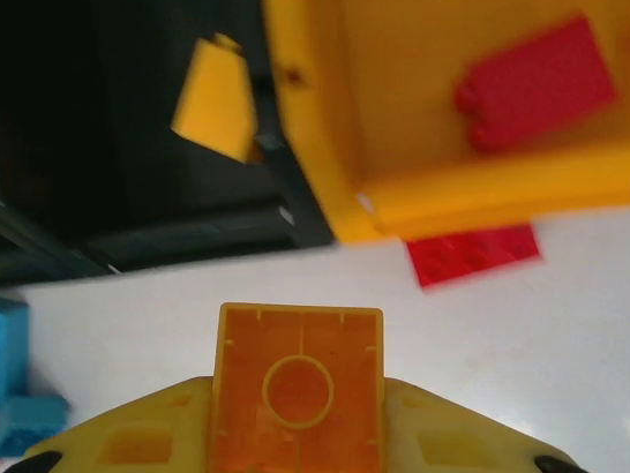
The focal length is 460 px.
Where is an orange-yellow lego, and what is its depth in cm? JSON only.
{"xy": [297, 395], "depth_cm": 8.0}
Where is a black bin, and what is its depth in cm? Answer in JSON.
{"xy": [97, 139], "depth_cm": 21.7}
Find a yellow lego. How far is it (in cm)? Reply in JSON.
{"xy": [218, 102], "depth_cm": 18.1}
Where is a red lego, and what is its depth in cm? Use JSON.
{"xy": [535, 81], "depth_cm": 15.1}
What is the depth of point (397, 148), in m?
0.19
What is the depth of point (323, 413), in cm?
7.8
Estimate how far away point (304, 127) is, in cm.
12.9
